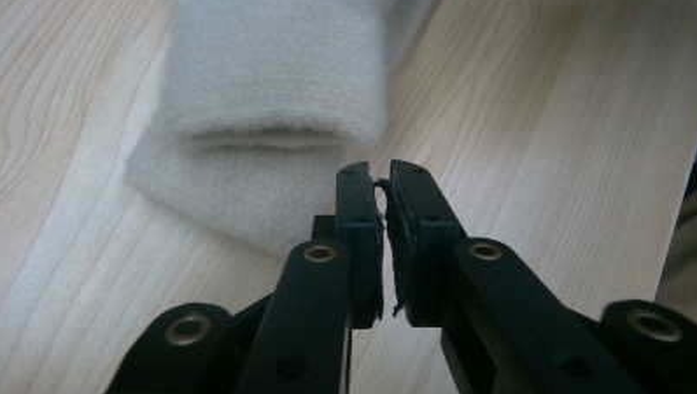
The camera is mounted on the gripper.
<question>what depth is the spot at pixel (132,223) at
Answer in centimeters. Leave out the unit.</question>
<answer>15.0</answer>
<question>Is the spot at pixel (135,177) farther from the camera than the spot at pixel (456,244), or is it the other way around?</question>
<answer>spot at pixel (135,177)</answer>
<question>How much farther off is the spot at pixel (687,170) than the spot at pixel (426,331) (centimeters)? Leave out the unit.</question>
<answer>3.3</answer>
<question>distance from camera to the spot at pixel (156,93) (centimeters)? Leave out the unit.</question>
<answer>16.3</answer>
<question>What's the depth to the spot at pixel (51,79) (centimeters)? Leave out the unit.</question>
<answer>15.9</answer>
<question>How much distance lies between the spot at pixel (687,170) and the spot at pixel (132,223), point to point (centimeters)? Leave out the unit.</question>
<answer>26.1</answer>
